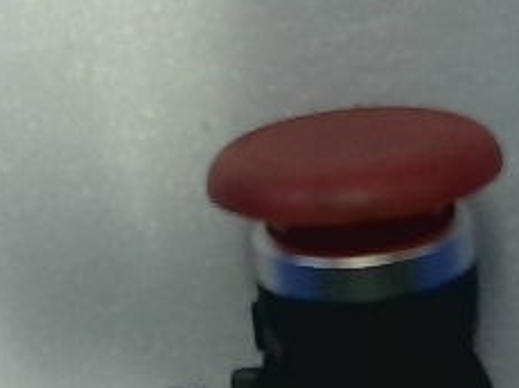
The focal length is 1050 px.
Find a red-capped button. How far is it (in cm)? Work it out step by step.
Location: (348, 168)
Endpoints: (209, 178), (500, 155)
Size in the image = sqrt((500 - 209)**2 + (178 - 155)**2) = 292 px
Physical size ~ 3.7 cm
Depth = focal length * physical size / size in the image = 1050 * 3.7 / 292 = 13.3 cm
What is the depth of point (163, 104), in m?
0.156
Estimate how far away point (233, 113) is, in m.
0.156
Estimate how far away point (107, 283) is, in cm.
16.0
